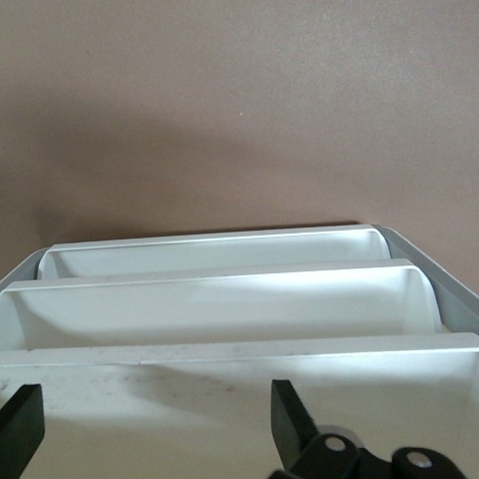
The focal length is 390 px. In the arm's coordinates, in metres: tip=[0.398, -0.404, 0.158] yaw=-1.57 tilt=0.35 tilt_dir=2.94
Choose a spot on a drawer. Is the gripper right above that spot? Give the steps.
Drawer: at (201, 389)
Where the gripper would land: (162, 374)
Error right in the image ≈ 0.017 m
Error up in the image ≈ -0.008 m
Image right, in the arm's axes = (cos(yaw), sin(yaw)) = (cos(-1.57), sin(-1.57)) = (0.001, -1.000)
Image up, in the arm's axes = (-sin(yaw), cos(yaw)) = (1.000, 0.001)
Move = error right * image right + error up * image up = 0.017 * (0.001, -1.000) + (-0.008) * (1.000, 0.001) = (-0.008, -0.017) m
Target = tip + move = (0.398, -0.404) + (-0.008, -0.017) = (0.390, -0.421) m
Length of the move = sqrt((-0.008)^2 + (-0.017)^2) = 0.019 m
Lined up (within 0.02 m)? 0.019 < 0.02, so yes
